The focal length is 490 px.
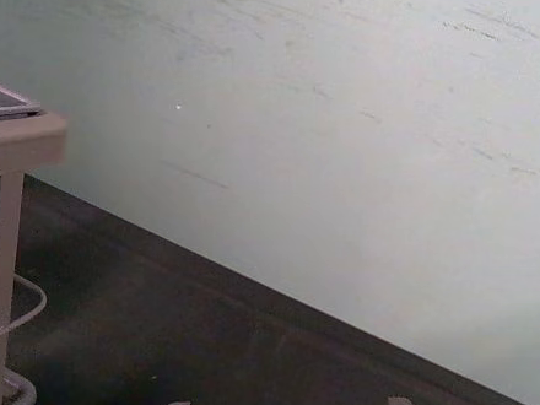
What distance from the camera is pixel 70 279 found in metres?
0.359

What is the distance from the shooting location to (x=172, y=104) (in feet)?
2.449

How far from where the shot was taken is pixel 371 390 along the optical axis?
1.135ft

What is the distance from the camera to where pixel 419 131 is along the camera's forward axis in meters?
0.654

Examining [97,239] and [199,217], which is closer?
[97,239]

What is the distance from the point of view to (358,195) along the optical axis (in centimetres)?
70.1

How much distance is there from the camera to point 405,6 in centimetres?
61.9

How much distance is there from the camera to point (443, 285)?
70.1 cm

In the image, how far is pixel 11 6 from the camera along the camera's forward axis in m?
0.779

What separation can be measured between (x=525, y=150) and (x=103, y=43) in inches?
24.35

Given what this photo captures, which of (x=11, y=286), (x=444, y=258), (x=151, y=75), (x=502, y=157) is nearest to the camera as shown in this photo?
(x=11, y=286)

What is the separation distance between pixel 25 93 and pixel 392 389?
758mm

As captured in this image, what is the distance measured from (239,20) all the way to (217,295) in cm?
43.5

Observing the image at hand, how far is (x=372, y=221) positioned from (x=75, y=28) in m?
0.542

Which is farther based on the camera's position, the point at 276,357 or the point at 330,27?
the point at 330,27

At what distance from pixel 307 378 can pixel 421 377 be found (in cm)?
10.2

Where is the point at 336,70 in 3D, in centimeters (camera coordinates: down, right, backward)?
(-17.6, 8.9, -66.3)

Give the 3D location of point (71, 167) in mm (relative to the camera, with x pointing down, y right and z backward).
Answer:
(-60, -344, -833)

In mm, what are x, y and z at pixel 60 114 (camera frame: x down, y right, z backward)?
(-147, -351, -809)

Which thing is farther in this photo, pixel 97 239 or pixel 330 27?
pixel 330 27

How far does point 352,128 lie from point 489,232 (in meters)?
0.233

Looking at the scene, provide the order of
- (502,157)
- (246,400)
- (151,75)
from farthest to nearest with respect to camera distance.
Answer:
(151,75) → (502,157) → (246,400)

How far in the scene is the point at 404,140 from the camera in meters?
0.662
